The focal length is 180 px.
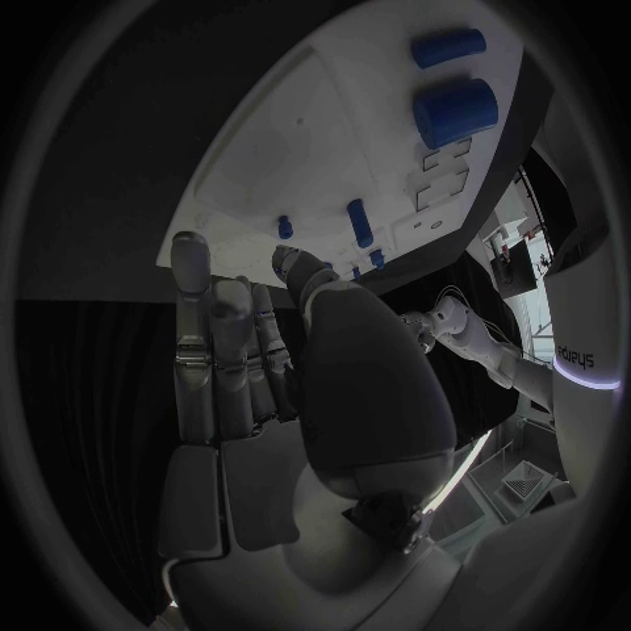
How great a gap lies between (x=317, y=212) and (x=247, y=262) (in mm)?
111

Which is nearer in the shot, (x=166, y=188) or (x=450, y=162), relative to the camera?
(x=166, y=188)

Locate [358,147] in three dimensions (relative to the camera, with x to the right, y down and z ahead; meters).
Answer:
(0.034, -0.095, 0.102)

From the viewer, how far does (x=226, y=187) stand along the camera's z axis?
0.098 m

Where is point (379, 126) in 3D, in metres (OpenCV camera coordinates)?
(0.051, -0.111, 0.097)

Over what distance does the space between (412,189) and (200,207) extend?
0.206 meters

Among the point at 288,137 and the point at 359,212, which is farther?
the point at 359,212

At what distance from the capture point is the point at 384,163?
132mm

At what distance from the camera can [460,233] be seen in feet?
1.076

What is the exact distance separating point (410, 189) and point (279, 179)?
14.4 cm

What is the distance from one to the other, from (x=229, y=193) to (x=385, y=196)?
16.4 cm

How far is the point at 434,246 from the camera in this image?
369mm

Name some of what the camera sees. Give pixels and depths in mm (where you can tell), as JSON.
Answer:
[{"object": "thick cylinder", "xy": [454, 112]}, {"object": "peg", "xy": [358, 220], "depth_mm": 153}]

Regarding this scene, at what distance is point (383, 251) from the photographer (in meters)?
0.310

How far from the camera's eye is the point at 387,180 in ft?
0.501

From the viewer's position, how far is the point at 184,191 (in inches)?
4.12

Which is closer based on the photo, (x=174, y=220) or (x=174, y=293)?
(x=174, y=220)

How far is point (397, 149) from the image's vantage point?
117 millimetres
